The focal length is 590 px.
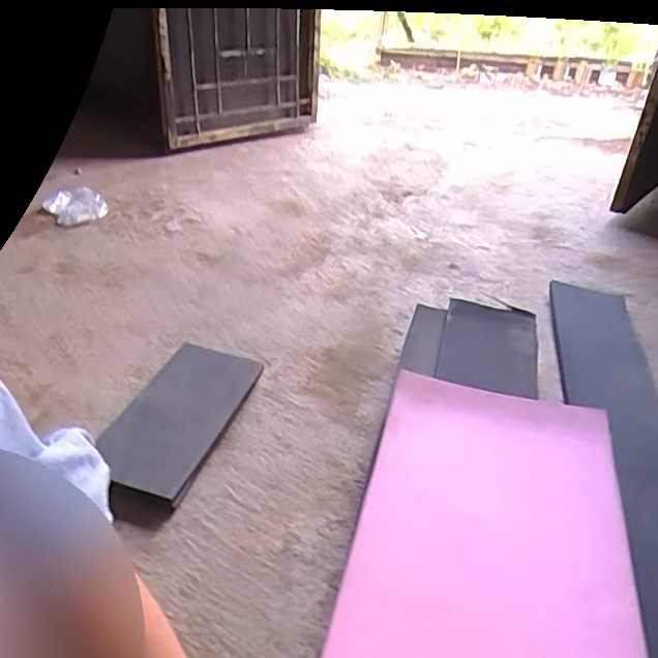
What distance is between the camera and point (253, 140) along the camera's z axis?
1.978 meters

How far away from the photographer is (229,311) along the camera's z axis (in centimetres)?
112.0

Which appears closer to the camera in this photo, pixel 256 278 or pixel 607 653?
pixel 607 653

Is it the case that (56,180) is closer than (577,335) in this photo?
No

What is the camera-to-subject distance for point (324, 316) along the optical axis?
1113 millimetres

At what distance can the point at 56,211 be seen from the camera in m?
1.450

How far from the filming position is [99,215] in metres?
1.445

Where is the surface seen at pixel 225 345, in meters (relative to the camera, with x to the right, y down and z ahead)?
(-0.178, 0.027, 1.008)

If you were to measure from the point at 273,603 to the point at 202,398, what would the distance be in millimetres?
324

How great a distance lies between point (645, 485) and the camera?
2.599ft

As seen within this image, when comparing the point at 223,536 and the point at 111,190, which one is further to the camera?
the point at 111,190

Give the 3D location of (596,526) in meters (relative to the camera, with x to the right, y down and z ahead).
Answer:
(0.279, 0.206, 0.616)

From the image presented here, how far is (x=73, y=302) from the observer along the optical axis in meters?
1.102

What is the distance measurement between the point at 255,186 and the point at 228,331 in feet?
2.517

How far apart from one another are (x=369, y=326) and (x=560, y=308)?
40.5cm

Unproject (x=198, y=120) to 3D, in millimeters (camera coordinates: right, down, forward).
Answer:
(-425, -677, 1914)

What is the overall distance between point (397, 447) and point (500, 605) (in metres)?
0.211

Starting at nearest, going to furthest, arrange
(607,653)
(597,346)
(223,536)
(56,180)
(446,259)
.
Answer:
(607,653) → (223,536) → (597,346) → (446,259) → (56,180)

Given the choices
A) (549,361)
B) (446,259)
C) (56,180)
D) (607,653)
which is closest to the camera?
(607,653)

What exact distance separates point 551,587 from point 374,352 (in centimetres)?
52.6

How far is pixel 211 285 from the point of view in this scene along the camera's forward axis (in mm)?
1200

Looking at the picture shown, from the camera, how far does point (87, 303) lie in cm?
110.1

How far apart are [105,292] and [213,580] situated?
67.5 centimetres
